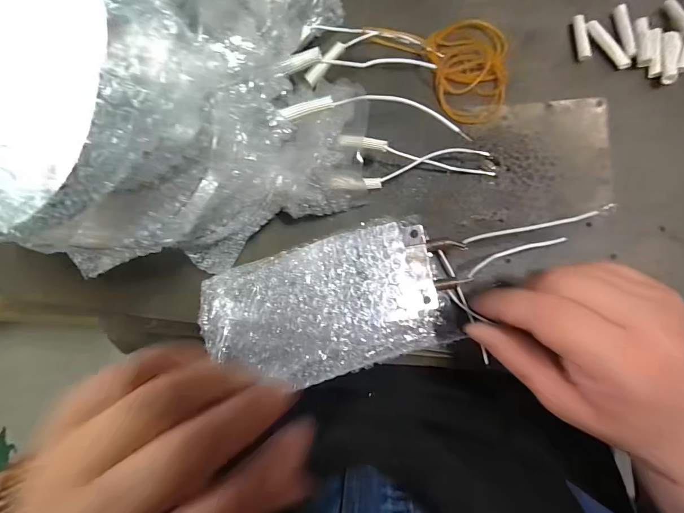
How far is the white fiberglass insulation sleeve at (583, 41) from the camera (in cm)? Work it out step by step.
Edges: (577, 14), (585, 60)
True size ≈ 3.5 cm
Apparent size = √((585 − 577)² + (60 − 14)²) = 47 px
Focal length ≈ 340 px
Distance from the camera = focal length × true size / apparent size = 340 × 3.5 / 47 = 25.3 cm
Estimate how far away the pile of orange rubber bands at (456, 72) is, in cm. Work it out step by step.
Edges: (373, 42), (507, 42)
True size ≈ 9.9 cm
Apparent size = 507 − 373 = 134 px
Distance from the camera = focal length × true size / apparent size = 340 × 9.9 / 134 = 25.1 cm
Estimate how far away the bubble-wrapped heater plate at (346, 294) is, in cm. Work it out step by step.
Edges: (204, 344), (434, 272)
True size ≈ 15.9 cm
Apparent size = √((434 − 204)² + (344 − 272)²) = 241 px
Distance from the camera = focal length × true size / apparent size = 340 × 15.9 / 241 = 22.4 cm
